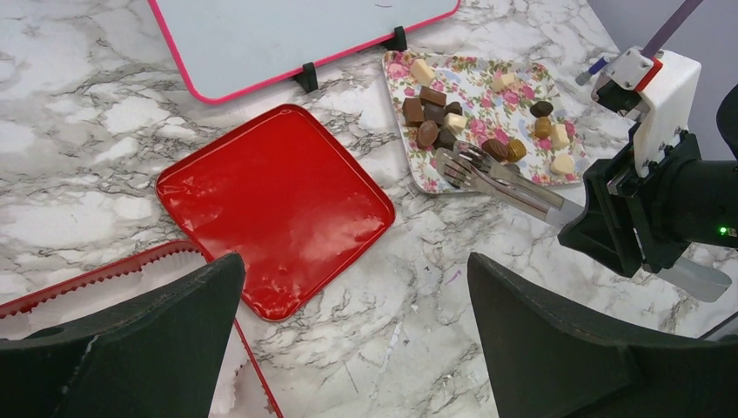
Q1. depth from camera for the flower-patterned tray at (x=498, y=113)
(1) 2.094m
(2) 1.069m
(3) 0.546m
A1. (3)

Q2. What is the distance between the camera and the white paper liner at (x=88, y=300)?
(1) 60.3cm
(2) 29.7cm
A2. (2)

